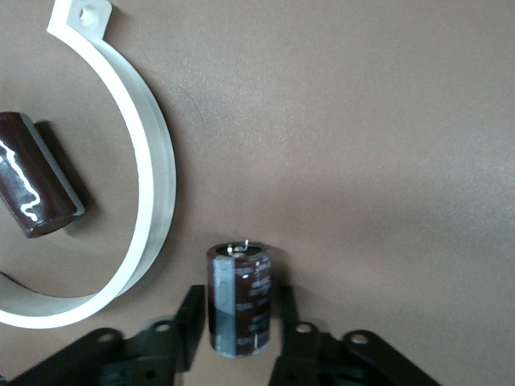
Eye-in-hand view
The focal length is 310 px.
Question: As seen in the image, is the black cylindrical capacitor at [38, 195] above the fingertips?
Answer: yes

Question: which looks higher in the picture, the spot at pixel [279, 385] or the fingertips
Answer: the fingertips

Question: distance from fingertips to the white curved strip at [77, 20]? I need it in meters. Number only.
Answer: 0.163

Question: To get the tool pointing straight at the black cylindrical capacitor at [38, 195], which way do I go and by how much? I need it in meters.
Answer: 0.101 to the left, then 0.063 up

